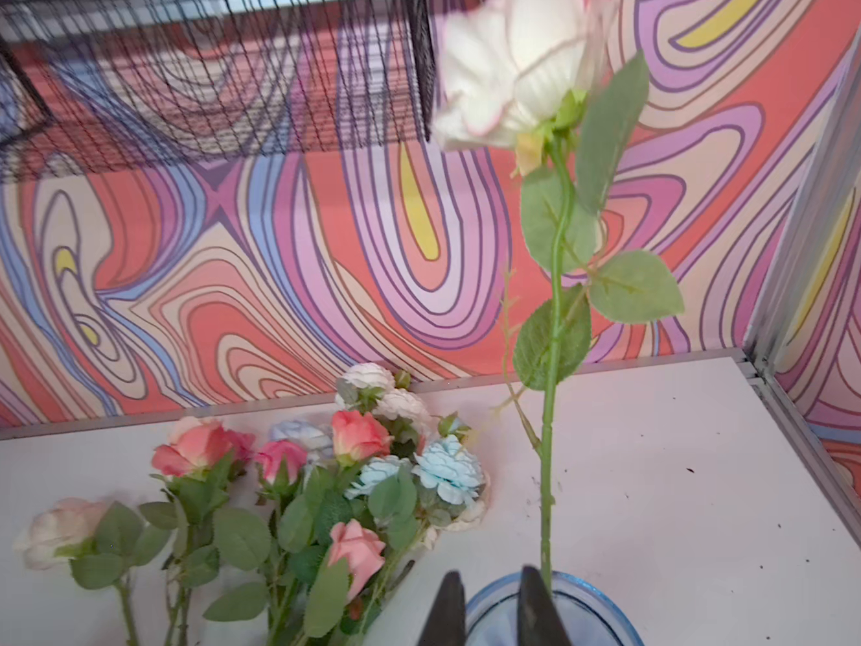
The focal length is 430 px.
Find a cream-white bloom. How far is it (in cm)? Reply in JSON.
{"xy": [524, 50], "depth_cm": 16.2}
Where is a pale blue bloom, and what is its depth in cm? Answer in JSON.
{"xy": [446, 469], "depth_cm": 41.3}
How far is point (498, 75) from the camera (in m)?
0.168
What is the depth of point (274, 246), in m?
0.535
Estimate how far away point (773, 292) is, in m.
0.582
